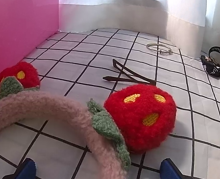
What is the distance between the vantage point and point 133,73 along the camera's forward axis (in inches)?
7.60

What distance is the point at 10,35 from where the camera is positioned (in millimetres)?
191

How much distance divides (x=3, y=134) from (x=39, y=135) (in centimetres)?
4.1

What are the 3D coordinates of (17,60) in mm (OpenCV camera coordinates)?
(-153, -55, 220)

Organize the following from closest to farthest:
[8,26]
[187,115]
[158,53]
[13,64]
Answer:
[187,115] < [8,26] < [13,64] < [158,53]

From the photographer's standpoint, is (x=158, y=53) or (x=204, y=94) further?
(x=158, y=53)

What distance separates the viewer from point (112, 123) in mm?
97

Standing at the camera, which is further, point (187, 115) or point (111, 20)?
point (111, 20)

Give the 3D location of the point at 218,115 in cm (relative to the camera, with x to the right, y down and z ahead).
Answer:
(14.4, 2.7, 16.2)

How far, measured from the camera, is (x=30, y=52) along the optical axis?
256mm

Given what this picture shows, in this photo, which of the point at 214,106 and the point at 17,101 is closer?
the point at 17,101

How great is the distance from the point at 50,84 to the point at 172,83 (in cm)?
16.5

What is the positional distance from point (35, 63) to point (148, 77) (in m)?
0.174

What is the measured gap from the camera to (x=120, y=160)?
8.4cm

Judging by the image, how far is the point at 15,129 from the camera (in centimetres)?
12.5

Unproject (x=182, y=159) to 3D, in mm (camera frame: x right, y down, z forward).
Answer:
(68, 60, 115)

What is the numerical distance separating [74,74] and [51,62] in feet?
0.177

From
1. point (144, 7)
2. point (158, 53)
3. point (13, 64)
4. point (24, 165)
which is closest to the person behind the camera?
point (24, 165)

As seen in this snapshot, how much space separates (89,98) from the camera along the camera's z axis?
0.548ft

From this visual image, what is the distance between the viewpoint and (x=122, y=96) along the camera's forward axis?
12.2 centimetres

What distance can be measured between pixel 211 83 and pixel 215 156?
0.146 metres

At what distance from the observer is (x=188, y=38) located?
0.261 meters

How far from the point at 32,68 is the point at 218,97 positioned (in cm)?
26.1
